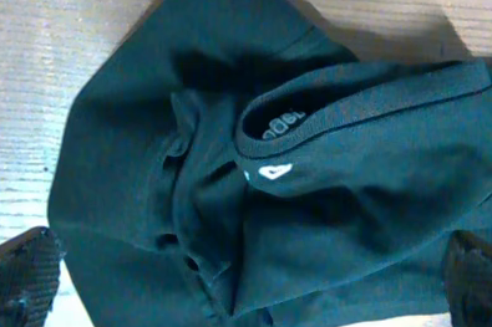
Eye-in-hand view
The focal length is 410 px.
Question: Is the folded fabric at x=344, y=169 horizontally offset to the right of the gripper?
Answer: Yes.

Question: Determine whether the gripper fingers lie to the left or right of the small white logo at x=273, y=173 in image coordinates.
Answer: left

Question: Advancing 0.069 meters: do the gripper fingertips stop short of the small white logo at x=273, y=173?
Answer: Yes.

